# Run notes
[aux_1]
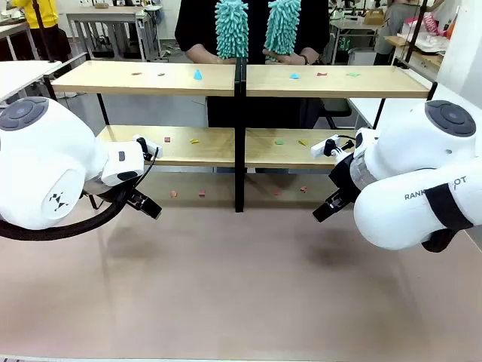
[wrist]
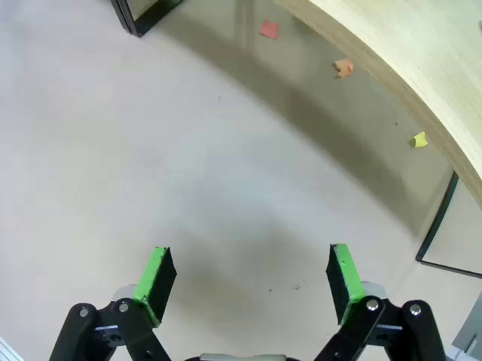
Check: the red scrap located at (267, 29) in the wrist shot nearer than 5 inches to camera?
no
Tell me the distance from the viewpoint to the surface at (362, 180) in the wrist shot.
It's roughly 10.0 inches from the lens.
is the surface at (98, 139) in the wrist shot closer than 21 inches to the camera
yes
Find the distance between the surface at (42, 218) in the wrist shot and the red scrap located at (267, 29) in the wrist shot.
About 11.9 inches apart.
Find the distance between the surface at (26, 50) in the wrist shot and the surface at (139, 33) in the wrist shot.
Somewhere around 6.2 inches.
